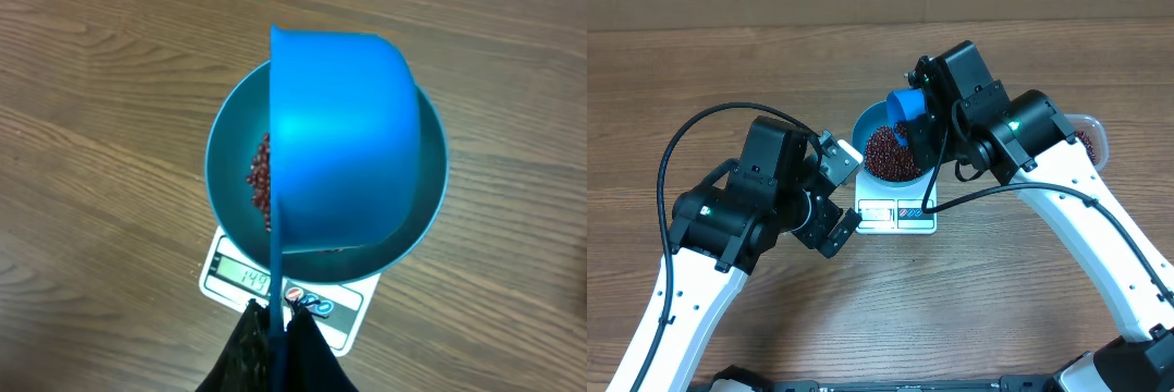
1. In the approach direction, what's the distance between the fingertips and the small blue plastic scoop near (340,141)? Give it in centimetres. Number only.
2.0
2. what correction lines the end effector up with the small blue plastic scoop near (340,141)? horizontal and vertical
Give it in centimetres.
right 1.4 / up 4.5
